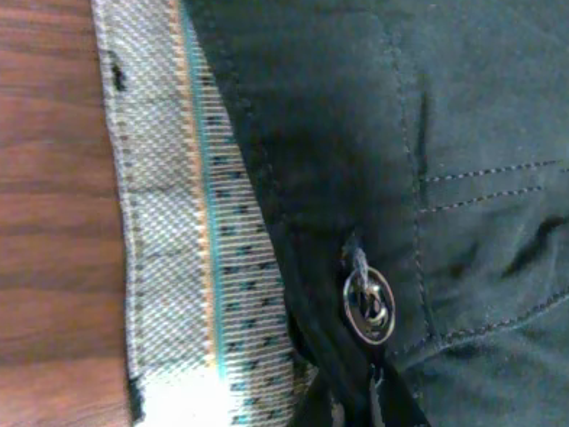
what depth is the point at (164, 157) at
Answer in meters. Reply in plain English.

From the lens, the point at (164, 157) is about 0.120 m away.

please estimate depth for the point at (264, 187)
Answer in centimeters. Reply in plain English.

The z-distance from the camera to the point at (264, 187) is 12.4 cm.

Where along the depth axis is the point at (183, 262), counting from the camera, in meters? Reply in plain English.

The point at (183, 262) appears at a camera distance of 0.118 m.

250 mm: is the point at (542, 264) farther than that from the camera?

No.

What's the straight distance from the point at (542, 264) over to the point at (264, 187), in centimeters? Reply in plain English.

The distance of the point at (542, 264) from the point at (264, 187) is about 8.9 cm.

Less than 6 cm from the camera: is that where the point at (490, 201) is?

No.

